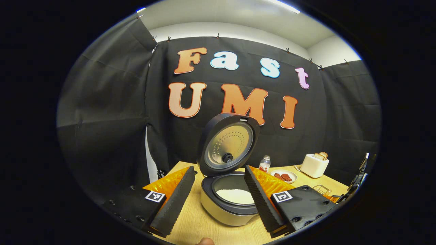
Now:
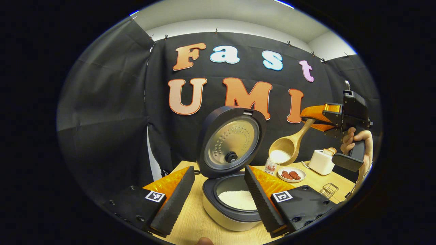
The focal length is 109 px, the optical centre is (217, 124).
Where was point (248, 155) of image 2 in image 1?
[242, 156]
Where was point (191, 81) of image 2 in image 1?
[191, 85]
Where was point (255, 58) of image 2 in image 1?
[253, 65]
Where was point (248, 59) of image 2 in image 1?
[247, 66]
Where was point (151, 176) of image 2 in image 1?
[148, 175]
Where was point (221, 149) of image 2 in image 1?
[219, 150]
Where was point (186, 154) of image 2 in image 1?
[182, 155]
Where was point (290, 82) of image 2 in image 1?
[285, 89]
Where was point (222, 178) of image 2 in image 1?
[219, 177]
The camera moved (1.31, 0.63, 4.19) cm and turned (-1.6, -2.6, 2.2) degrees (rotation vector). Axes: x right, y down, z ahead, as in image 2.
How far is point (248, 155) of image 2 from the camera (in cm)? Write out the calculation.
In image 1: (242, 156)
Lens distortion: too large to triangulate
Estimated depth ≈ 33.2 cm
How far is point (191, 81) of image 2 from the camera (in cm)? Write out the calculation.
In image 1: (191, 85)
Lens distortion: too large to triangulate
Estimated depth ≈ 70.2 cm
